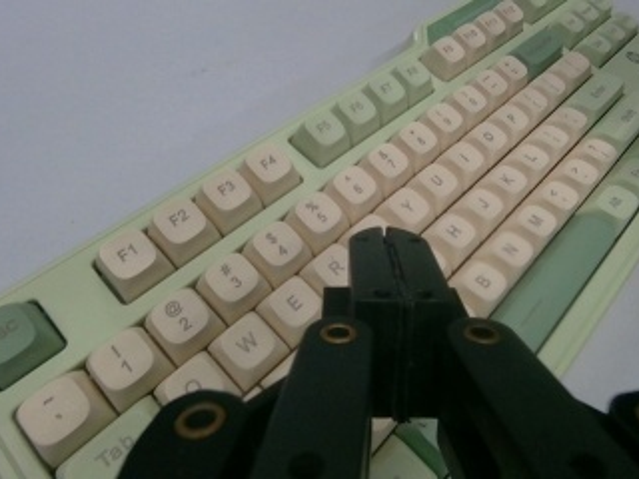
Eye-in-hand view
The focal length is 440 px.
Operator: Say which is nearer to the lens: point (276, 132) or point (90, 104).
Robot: Point (276, 132)
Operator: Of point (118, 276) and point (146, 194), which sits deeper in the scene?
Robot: Point (146, 194)
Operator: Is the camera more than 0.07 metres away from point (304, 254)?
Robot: Yes
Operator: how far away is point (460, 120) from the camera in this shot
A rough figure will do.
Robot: About 0.19 metres
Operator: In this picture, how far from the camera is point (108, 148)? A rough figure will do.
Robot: About 0.21 metres
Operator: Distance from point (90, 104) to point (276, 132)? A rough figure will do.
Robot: About 0.11 metres
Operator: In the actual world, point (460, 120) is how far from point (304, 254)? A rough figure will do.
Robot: About 0.09 metres
